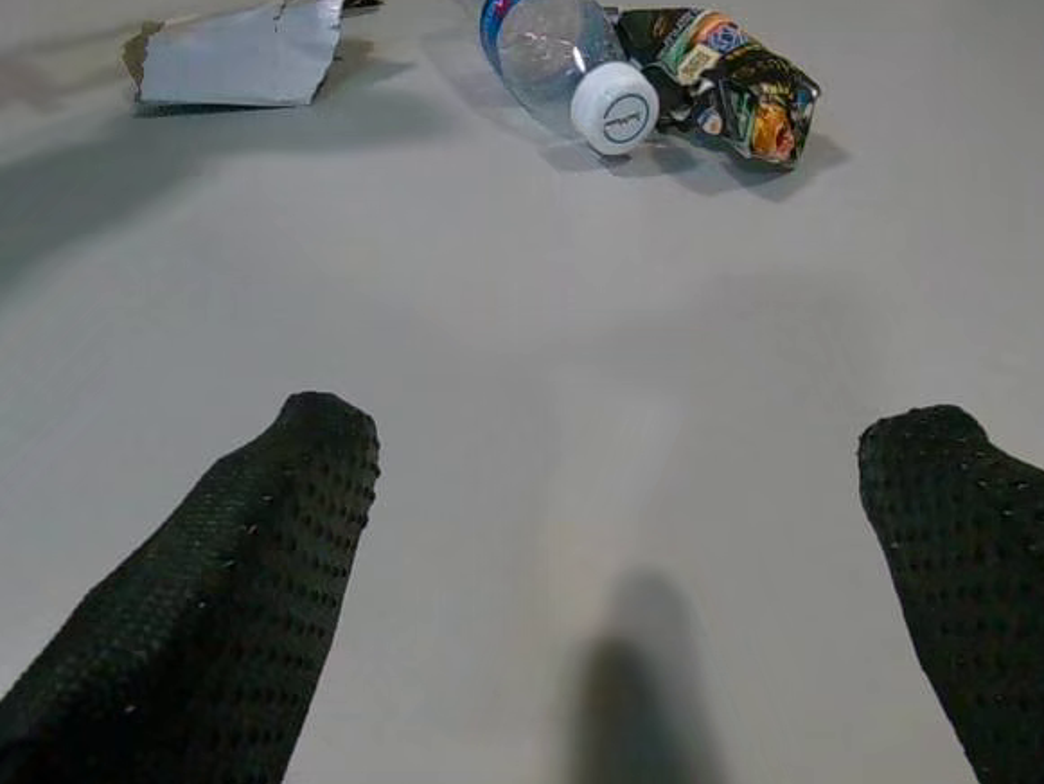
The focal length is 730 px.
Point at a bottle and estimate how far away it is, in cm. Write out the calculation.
Location: (548, 40)
Endpoints: (501, 76), (602, 11)
Span in pixels = √((602 - 501)² + (76 - 11)²) = 120 px
Actual span ≈ 4.8 cm
Distance = focal length × actual span / span in pixels = 730 × 4.8 / 120 = 29.2 cm
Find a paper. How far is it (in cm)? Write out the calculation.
Location: (265, 54)
Endpoints: (135, 80), (335, 45)
Span in pixels = √((335 - 135)² + (80 - 45)²) = 203 px
Actual span ≈ 8.6 cm
Distance = focal length × actual span / span in pixels = 730 × 8.6 / 203 = 30.9 cm
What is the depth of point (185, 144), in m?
0.296
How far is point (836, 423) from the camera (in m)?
0.182
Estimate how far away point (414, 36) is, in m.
0.377
